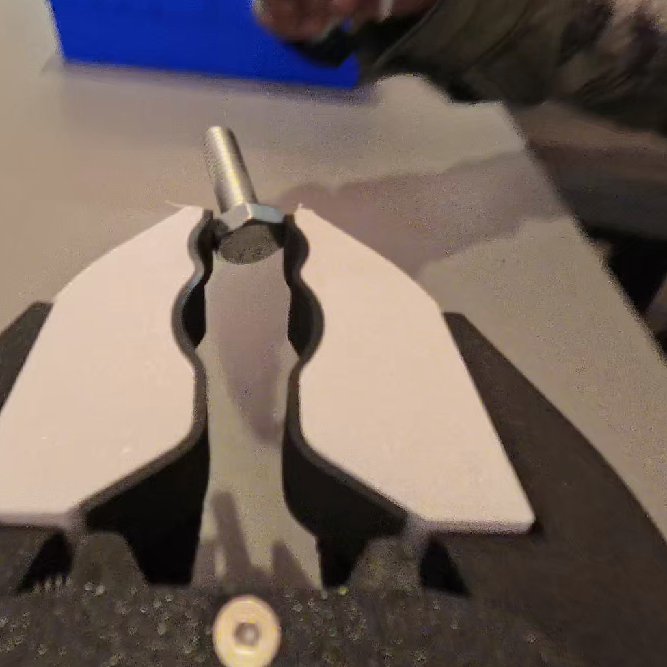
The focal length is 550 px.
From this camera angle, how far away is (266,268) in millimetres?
305

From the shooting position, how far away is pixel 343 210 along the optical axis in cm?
35.3

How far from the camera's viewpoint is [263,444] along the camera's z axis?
234 millimetres

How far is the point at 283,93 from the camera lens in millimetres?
453

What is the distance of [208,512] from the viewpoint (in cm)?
21.2

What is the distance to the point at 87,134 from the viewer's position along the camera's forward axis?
364mm

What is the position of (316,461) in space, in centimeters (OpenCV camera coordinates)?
(-0.3, 1.5, 7.3)

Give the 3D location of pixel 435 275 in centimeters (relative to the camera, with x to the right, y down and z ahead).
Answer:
(5.6, -3.7, 32.7)

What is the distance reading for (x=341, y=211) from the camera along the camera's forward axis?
0.353m

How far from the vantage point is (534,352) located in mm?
300

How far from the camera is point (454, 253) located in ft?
1.126

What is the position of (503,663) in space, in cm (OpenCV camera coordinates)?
(1.4, 2.8, 5.6)
